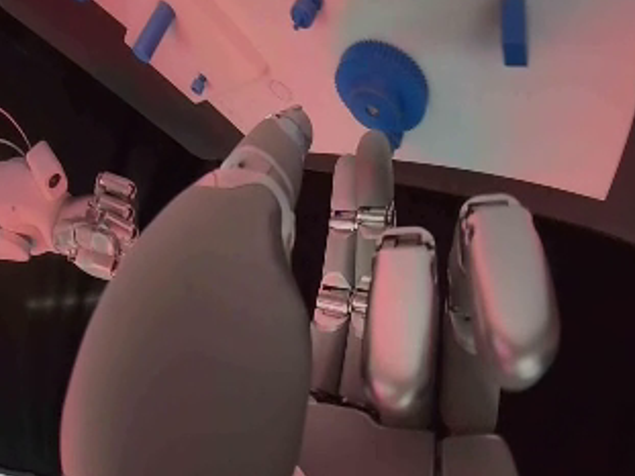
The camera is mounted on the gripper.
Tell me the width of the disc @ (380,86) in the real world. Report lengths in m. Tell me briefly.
The span of the disc @ (380,86) from edge to edge is 0.060 metres.

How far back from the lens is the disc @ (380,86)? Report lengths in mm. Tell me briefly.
The disc @ (380,86) sits 156 millimetres from the camera.

